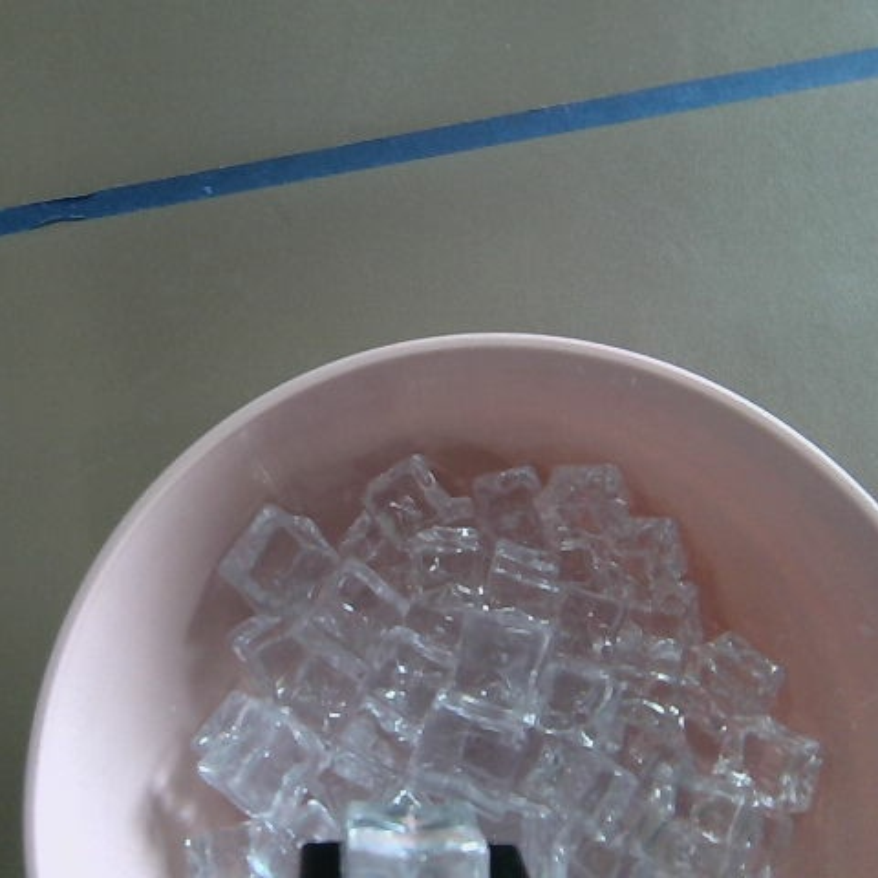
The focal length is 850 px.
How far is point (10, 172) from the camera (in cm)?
31.4
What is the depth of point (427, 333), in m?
0.291
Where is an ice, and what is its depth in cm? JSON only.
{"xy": [282, 556], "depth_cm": 24.2}
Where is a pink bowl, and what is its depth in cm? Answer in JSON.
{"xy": [805, 567], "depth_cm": 20.0}
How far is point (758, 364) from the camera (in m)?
0.279
